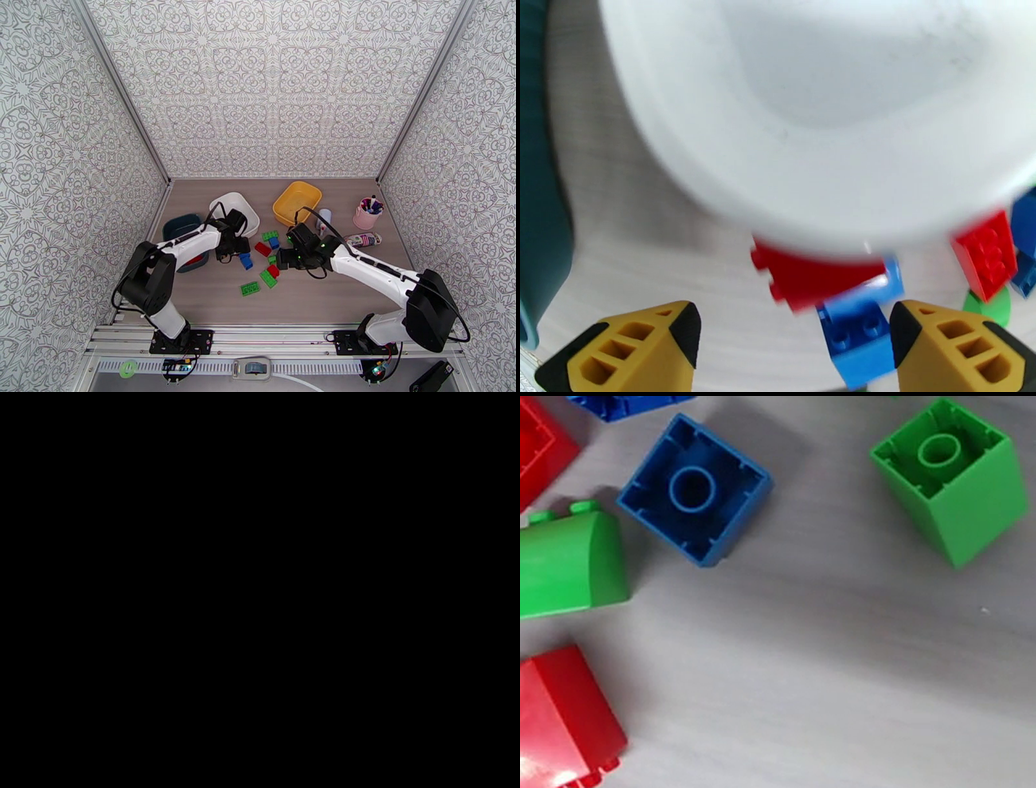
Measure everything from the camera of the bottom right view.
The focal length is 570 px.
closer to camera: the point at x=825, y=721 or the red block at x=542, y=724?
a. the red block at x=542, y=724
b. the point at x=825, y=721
a.
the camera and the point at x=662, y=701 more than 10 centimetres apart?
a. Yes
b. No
a.
